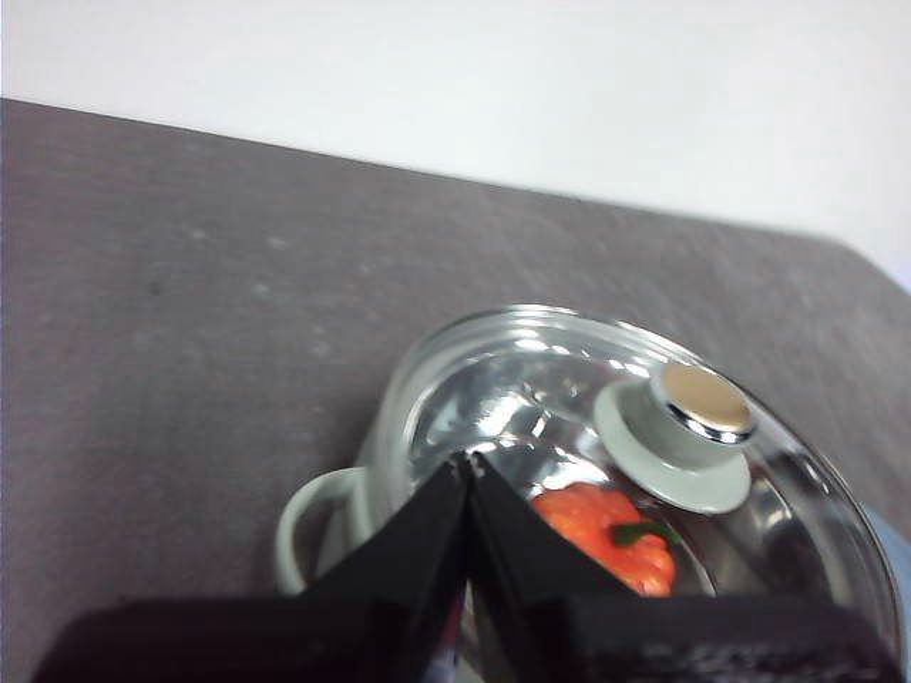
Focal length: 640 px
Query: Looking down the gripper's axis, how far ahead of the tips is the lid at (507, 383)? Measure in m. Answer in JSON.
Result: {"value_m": 0.21}
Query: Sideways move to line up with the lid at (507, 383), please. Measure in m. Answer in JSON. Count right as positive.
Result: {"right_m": 0.02}
